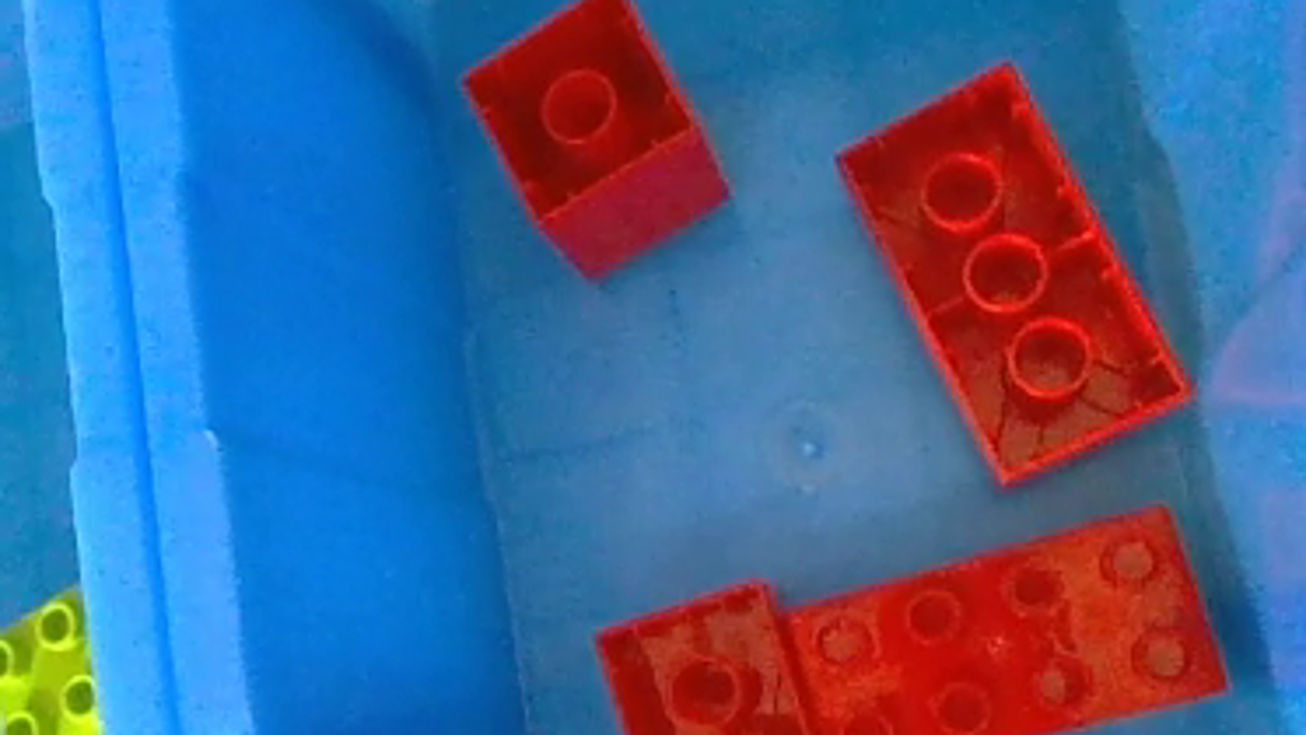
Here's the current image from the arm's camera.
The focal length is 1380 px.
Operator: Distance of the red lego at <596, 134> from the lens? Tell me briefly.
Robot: Approximately 9 inches.
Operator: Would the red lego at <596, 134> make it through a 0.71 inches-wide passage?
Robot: No.
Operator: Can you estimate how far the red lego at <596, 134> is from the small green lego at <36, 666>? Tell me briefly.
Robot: Roughly 6 inches in a straight line.
